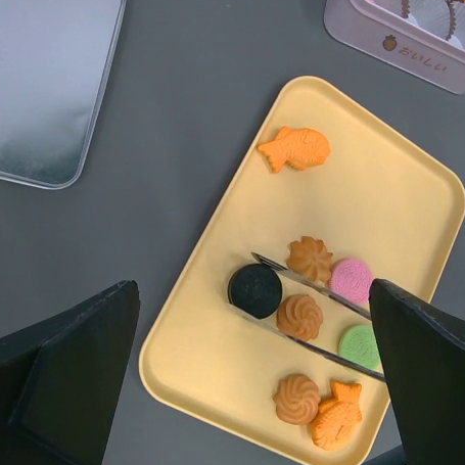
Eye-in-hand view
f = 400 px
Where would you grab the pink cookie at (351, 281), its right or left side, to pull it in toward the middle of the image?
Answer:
left
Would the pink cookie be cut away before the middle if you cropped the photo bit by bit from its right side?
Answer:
yes
